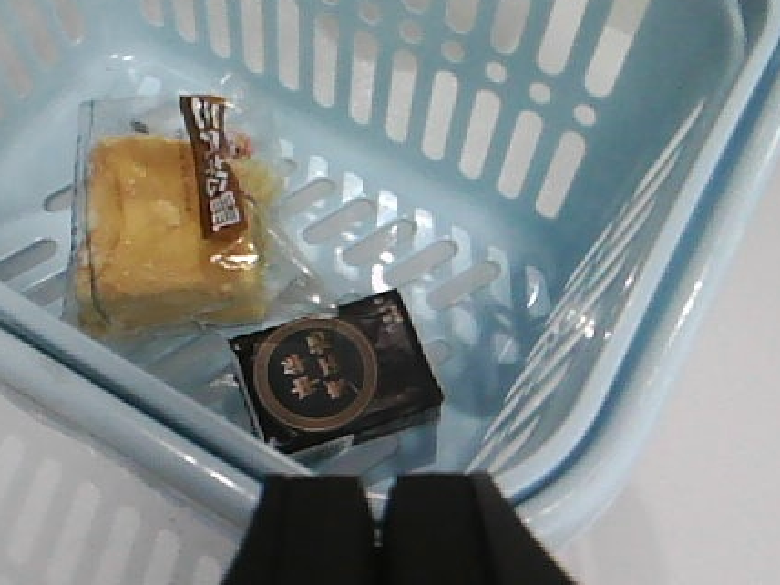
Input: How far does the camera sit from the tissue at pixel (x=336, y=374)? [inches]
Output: The tissue at pixel (x=336, y=374) sits about 13.8 in away.
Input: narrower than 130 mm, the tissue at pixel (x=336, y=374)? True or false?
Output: True.
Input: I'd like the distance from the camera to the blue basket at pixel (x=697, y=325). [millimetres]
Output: About 199 mm from the camera.
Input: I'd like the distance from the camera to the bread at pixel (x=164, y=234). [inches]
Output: About 14.1 in.
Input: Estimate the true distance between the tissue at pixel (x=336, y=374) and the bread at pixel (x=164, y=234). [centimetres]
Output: Looks like 8.8 cm.
